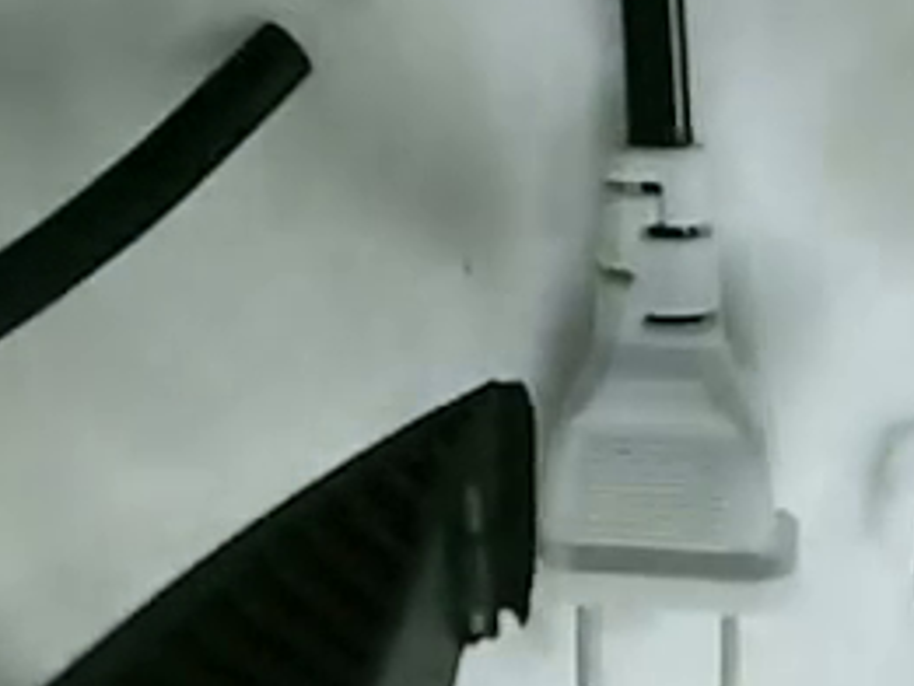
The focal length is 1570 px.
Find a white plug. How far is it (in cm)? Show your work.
Location: (656, 474)
Endpoints: (553, 432), (766, 453)
Span in the image = sqrt((766 - 553)^2 + (453 - 432)^2) = 214 px
Real span ≈ 1.8 cm
Distance from the camera = focal length * real span / span in the image = 1570 * 1.8 / 214 = 13.2 cm
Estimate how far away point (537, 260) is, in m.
0.135
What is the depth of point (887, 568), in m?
0.148
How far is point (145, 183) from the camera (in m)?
0.115
